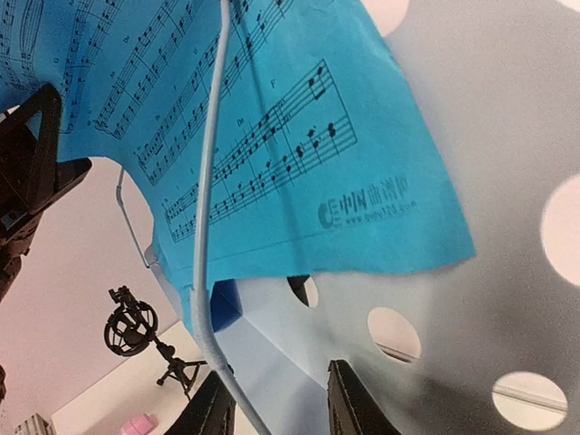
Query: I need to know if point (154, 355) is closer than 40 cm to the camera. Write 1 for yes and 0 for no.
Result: 0
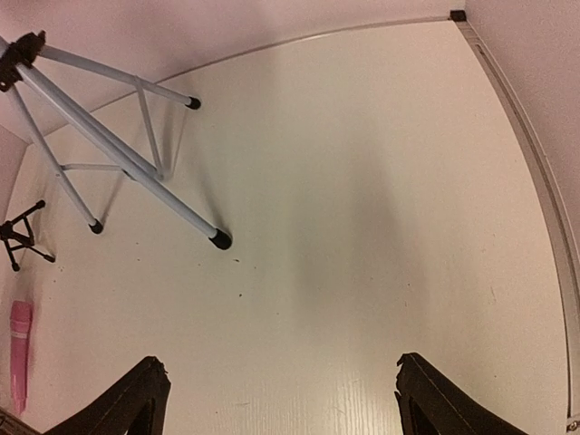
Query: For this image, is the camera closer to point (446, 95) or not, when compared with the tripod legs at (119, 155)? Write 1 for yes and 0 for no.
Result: 0
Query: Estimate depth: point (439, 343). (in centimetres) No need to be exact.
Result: 28 cm.
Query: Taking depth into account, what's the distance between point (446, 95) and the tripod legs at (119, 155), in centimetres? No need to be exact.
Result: 42 cm.
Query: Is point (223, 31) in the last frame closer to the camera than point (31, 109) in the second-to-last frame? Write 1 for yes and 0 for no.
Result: 0
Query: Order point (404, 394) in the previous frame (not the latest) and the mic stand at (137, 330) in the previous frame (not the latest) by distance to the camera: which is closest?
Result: Point (404, 394) in the previous frame (not the latest).
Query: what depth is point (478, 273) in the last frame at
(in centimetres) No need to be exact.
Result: 29 cm.
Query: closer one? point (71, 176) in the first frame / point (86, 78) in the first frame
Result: Point (86, 78) in the first frame.
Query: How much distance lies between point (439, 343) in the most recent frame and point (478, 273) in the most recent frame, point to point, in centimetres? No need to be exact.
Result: 9 cm.
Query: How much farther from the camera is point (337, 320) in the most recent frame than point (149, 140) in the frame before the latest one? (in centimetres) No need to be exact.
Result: 16 cm.
